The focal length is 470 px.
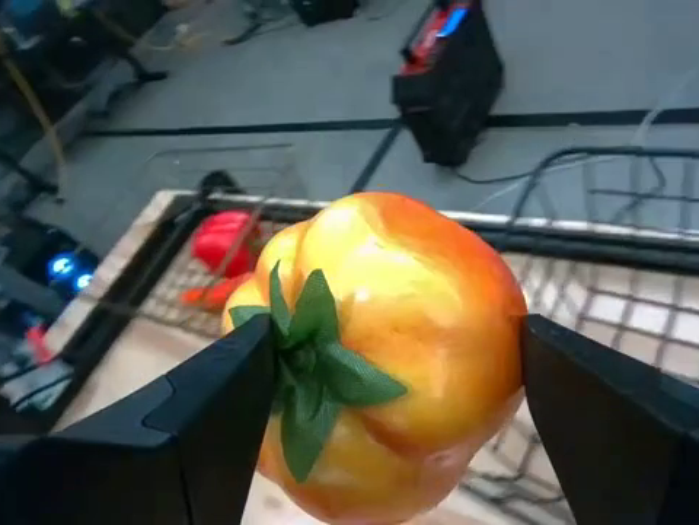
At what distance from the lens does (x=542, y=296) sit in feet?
1.266

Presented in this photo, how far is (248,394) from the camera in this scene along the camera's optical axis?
8.4 centimetres

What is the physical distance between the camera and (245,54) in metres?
3.654

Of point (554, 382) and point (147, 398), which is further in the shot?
point (554, 382)

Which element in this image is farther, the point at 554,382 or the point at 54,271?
the point at 54,271

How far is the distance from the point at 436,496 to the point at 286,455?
0.114ft

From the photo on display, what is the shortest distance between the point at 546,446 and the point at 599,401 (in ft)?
0.076

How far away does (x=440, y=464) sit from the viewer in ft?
0.326

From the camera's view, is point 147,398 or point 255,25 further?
point 255,25

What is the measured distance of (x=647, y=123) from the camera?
145.5cm

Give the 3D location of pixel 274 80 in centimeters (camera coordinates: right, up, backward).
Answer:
(-48.5, 118.2, -308.3)

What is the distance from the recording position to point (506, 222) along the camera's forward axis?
0.426 metres

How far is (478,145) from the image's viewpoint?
1782 millimetres

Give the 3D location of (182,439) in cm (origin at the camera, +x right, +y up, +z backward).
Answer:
(-2.1, -2.3, -6.1)

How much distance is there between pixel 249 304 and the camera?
11.4cm

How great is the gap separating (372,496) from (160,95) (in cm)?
455.7

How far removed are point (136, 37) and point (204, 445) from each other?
5.274m
